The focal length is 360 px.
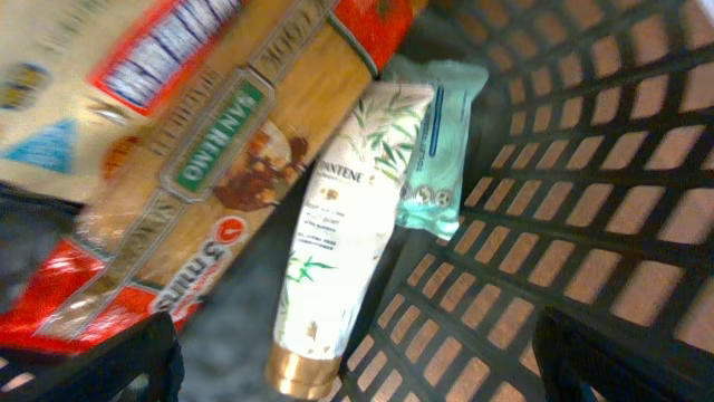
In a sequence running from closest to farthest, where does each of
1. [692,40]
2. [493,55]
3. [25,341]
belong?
[692,40] → [25,341] → [493,55]

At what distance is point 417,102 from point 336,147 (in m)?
0.061

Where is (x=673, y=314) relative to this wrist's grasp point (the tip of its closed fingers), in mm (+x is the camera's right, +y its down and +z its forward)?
(112, 6, 31)

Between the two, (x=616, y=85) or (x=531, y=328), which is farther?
(x=616, y=85)

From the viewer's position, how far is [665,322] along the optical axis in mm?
127

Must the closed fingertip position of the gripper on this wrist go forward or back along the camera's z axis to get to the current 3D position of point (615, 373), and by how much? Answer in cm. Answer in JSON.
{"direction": "back", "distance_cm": 2.9}

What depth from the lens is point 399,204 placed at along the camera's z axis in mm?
255

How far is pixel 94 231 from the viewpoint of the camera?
192 millimetres

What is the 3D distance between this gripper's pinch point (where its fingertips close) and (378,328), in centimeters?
17.1

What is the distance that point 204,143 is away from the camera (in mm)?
198

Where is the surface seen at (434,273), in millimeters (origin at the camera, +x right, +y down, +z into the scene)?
(52, 49, 249)

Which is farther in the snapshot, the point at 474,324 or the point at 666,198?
the point at 474,324

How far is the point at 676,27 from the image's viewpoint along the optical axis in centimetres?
17.0

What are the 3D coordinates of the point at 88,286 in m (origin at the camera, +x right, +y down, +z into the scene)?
(-0.143, 0.045, 0.190)

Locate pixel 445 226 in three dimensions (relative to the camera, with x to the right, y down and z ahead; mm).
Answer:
(63, 17, 262)

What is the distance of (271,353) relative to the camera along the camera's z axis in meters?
0.236

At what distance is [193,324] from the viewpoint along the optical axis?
0.813 feet

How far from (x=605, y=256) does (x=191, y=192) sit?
208 millimetres

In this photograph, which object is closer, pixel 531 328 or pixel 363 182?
pixel 531 328

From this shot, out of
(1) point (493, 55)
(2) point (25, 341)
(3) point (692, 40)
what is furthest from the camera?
(1) point (493, 55)

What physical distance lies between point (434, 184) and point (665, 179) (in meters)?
0.125

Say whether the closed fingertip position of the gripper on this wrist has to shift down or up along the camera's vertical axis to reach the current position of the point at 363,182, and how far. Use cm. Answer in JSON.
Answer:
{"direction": "up", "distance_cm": 4.6}

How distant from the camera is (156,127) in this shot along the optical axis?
191mm

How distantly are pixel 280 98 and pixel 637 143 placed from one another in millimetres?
187

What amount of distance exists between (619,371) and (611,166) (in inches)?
5.91

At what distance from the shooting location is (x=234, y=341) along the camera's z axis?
0.839 feet

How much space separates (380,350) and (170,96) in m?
0.198
